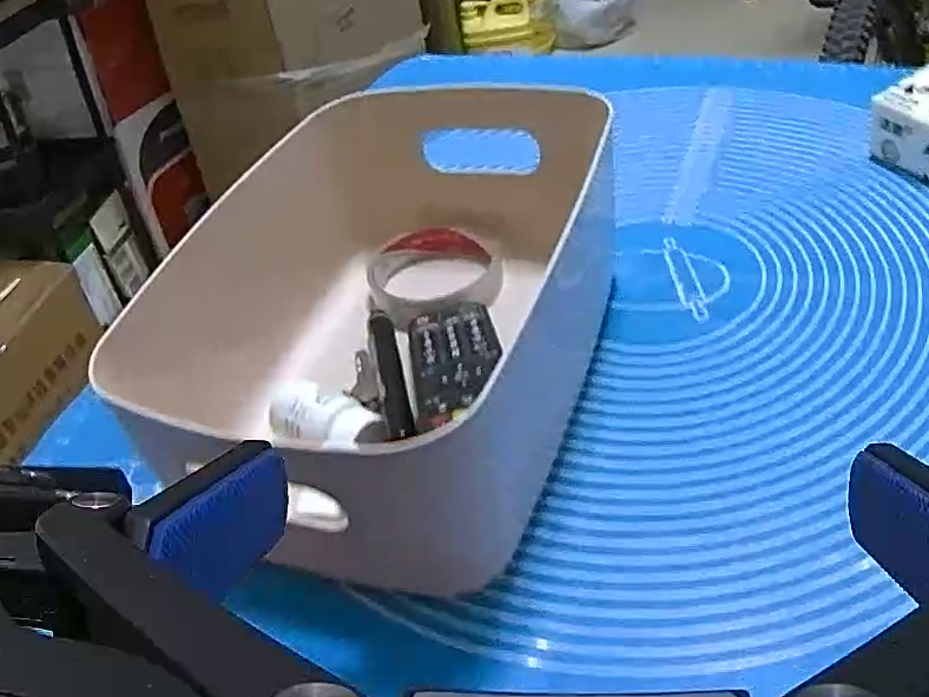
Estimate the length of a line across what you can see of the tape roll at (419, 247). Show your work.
True size ~ 8.7 cm
Edges: (369, 289), (496, 256)
Size in the image = sqrt((496 - 369)**2 + (289 - 256)**2) = 131 px
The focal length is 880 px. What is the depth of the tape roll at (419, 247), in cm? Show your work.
Depth = focal length * true size / size in the image = 880 * 8.7 / 131 = 58.4 cm
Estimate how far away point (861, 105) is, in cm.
71.9
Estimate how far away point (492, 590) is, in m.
0.379
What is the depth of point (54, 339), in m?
1.041
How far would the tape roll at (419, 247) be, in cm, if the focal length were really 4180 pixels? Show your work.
Depth = focal length * true size / size in the image = 4180 * 8.7 / 131 = 277.6 cm
